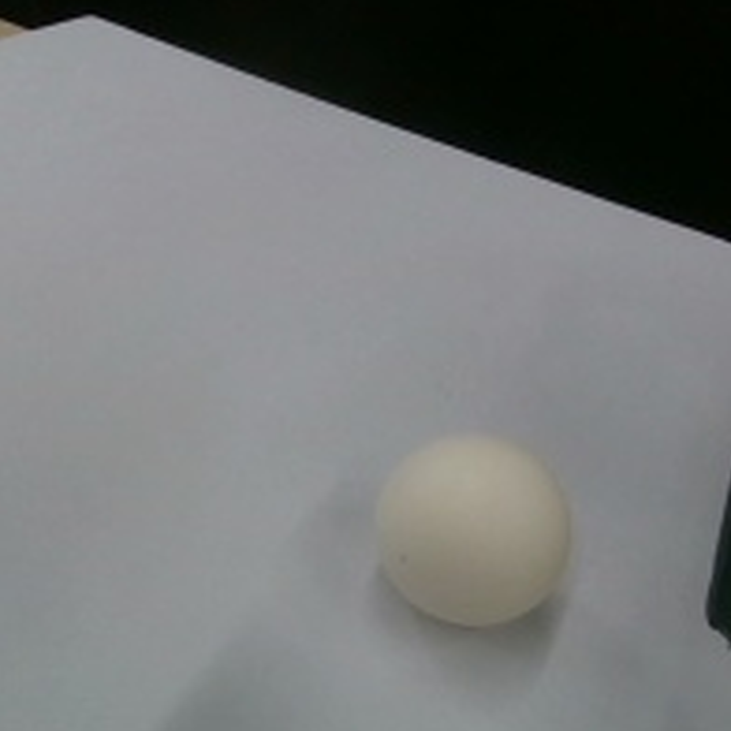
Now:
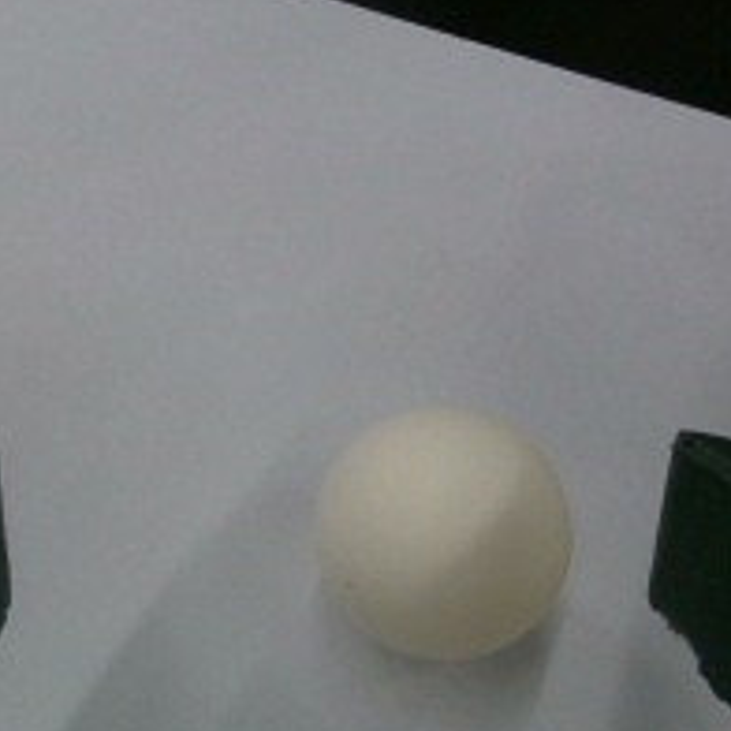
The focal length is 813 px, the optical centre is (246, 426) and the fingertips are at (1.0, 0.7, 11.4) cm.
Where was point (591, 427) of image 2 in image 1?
[595, 467]
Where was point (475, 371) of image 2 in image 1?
[498, 421]
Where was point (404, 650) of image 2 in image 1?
[442, 614]
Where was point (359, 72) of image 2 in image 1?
[393, 183]
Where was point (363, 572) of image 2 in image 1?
[415, 547]
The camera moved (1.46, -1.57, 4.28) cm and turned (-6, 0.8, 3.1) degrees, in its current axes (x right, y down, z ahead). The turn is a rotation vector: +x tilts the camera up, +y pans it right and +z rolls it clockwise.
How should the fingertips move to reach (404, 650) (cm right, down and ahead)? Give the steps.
Match in image 1: (442, 614)
Lens distortion: small
With the camera's turn undone = (442, 614) rotated by (6, -0.8, -3.1) degrees = (434, 515)
Parallax in y = 515 - 650 = -135 px
Pixels from centre = 515 - 426 = 89 px
Depth = (focal length * move down - pixels from centre * move ahead) / parallax = (813 * (-1.57) - 89 * 4.28) / (-135) = (-1276.41 - 380.92) / (-135) = -1657.33 / (-135) = 12.3 cm
Right of the camera = (x - centre x) * depth / focal length = (404 - 246) * 12.3 / 813 = 2.4 cm
Down from the camera = (y - centre y) * depth / focal length = (650 - 426) * 12.3 / 813 = 3.4 cm
Offset = (right, down, depth) - fingertips = (2.4, 3.4, 12.3) - (1.0, 0.7, 11.4) = (1.4, 2.7, 0.9) cm
Between the fingers? no
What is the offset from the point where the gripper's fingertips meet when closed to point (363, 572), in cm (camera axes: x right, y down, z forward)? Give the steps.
Match in image 1: (415, 547)
Lens distortion: small
With the camera's turn undone = (415, 547) rotated by (6, -0.8, -3.1) degrees = (406, 452)
Parallax in y = 452 - 572 = -120 px
Pixels from centre = 452 - 426 = 26 px
Depth = (focal length * move down - pixels from centre * move ahead) / parallax = (813 * (-1.57) - 26 * 4.28) / (-120) = (-1276.41 - 111.28) / (-120) = -1387.69 / (-120) = 11.6 cm
Right of the camera = (x - centre x) * depth / focal length = (363 - 246) * 11.6 / 813 = 1.7 cm
Down from the camera = (y - centre y) * depth / focal length = (572 - 426) * 11.6 / 813 = 2.1 cm
Offset = (right, down, depth) - fingertips = (1.7, 2.1, 11.6) - (1.0, 0.7, 11.4) = (0.7, 1.4, 0.2) cm
Between the fingers? maybe
